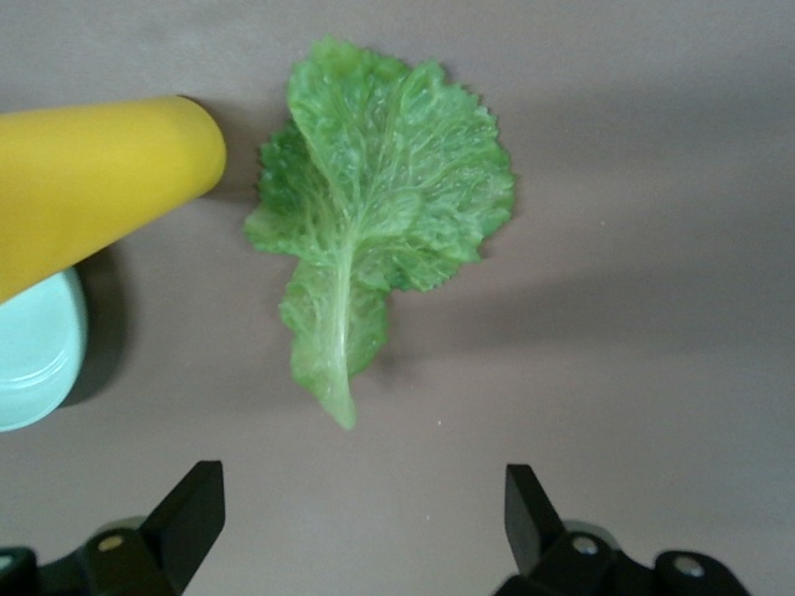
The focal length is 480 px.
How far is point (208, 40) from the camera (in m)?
0.211
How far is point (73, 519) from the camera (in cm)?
36.6
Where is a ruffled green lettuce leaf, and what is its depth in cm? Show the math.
Location: (378, 212)
Edge pixels: (279, 304), (448, 83)
Size in the image = sqrt((448 - 279)^2 + (304 - 83)^2) = 278 px
Real size ≈ 13.0 cm
Depth = focal length * real size / size in the image = 480 * 13.0 / 278 = 22.4 cm
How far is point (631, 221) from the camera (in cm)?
22.6
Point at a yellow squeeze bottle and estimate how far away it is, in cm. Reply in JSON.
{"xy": [98, 186], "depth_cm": 14.7}
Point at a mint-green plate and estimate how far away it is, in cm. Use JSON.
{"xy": [31, 348], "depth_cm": 28.9}
